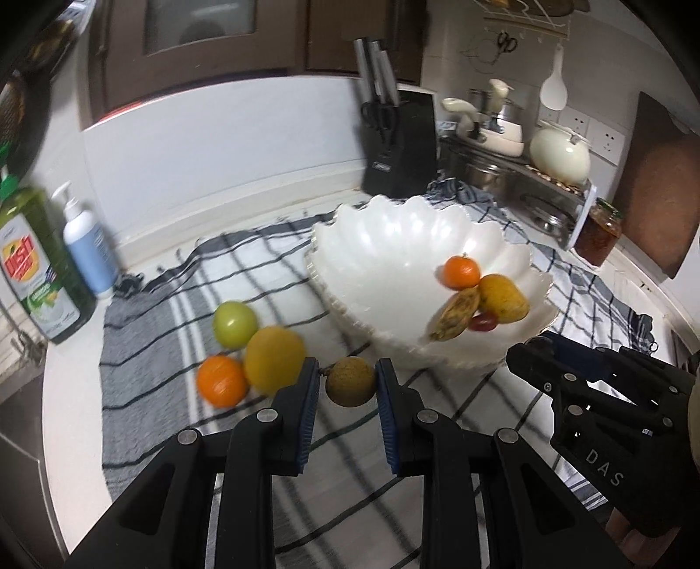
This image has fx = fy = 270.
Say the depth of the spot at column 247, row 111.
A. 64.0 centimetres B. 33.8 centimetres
B.
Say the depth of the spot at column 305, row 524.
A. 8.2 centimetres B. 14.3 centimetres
B.
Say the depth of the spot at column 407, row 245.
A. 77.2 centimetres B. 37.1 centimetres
B.
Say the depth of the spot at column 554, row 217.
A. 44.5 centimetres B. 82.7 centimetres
A.
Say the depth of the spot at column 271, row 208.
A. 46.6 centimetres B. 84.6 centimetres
A.
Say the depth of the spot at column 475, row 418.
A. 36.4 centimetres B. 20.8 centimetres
B.
